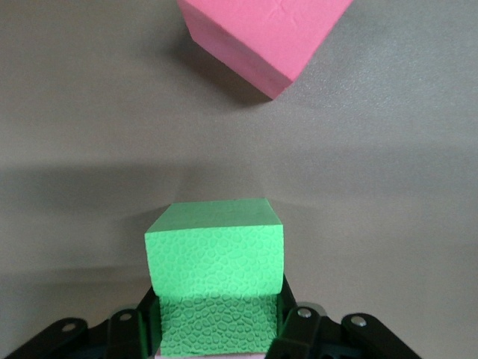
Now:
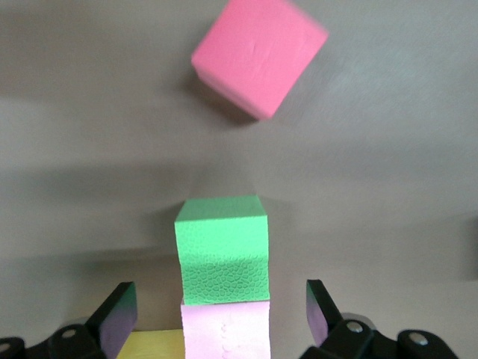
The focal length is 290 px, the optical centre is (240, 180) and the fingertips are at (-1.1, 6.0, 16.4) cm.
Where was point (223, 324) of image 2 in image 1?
out of view
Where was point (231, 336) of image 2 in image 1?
out of view
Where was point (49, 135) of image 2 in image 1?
out of view
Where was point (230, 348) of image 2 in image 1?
out of view
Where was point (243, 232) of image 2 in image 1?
[246, 251]
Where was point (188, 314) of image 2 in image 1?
out of view
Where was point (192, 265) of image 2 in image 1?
[173, 297]
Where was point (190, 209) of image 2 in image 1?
[172, 215]
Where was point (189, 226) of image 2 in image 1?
[166, 238]
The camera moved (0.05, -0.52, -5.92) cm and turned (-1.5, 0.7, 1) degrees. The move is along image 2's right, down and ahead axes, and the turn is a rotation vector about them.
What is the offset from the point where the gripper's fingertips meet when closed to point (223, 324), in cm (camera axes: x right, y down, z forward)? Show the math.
Match in image 1: out of view, so can't triangulate
Depth ≈ 19.9 cm
Right of the camera = (x - centre x) × depth / focal length = (223 - 240) × 19.9 / 290 = -1.2 cm
Down from the camera = (y - centre y) × depth / focal length = (324 - 180) × 19.9 / 290 = 9.9 cm
From the fingertips = (right, down, depth) - fingertips = (-1.2, 9.9, 19.9) - (-1.1, 6.0, 16.4) = (-0.1, 3.9, 3.5) cm
Between the fingers? no
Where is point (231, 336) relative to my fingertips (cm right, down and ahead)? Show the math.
Match in image 1: out of view, so can't triangulate
Depth ≈ 20.1 cm
Right of the camera = (x - centre x) × depth / focal length = (231 - 240) × 20.1 / 290 = -0.6 cm
Down from the camera = (y - centre y) × depth / focal length = (336 - 180) × 20.1 / 290 = 10.8 cm
From the fingertips = (right, down, depth) - fingertips = (-0.6, 10.8, 20.1) - (-1.1, 6.0, 16.4) = (0.5, 4.8, 3.7) cm
Between the fingers? no
